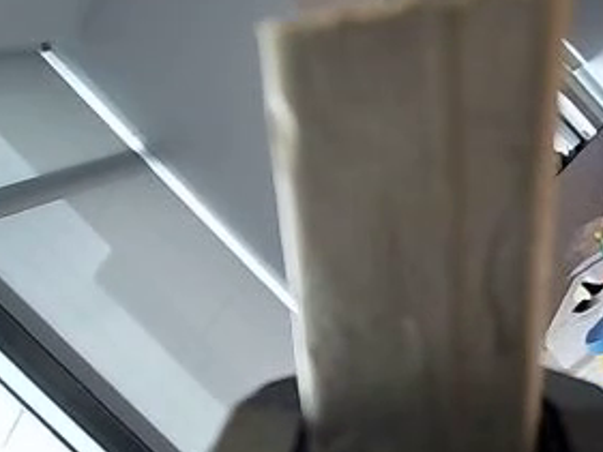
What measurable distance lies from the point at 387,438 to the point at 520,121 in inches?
1.35

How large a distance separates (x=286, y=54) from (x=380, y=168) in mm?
12

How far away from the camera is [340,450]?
67 millimetres

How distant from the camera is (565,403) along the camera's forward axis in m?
0.071

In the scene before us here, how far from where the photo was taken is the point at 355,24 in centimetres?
6.0

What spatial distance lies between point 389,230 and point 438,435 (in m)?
0.023

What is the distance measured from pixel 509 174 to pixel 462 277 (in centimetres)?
1.0

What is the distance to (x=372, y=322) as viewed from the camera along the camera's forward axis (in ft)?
0.211

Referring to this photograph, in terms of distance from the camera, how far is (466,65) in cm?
5.9

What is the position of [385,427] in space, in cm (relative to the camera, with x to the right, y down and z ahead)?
(0.9, 2.1, 6.6)

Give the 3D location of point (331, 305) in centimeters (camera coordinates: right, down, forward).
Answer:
(0.3, 0.8, 6.5)

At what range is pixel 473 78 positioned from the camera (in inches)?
2.31

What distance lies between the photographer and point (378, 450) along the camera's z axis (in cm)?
6.6

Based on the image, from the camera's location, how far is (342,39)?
60mm

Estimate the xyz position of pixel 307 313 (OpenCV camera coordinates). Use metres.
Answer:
(0.001, 0.009, 0.066)

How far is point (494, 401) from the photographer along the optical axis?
0.063 metres
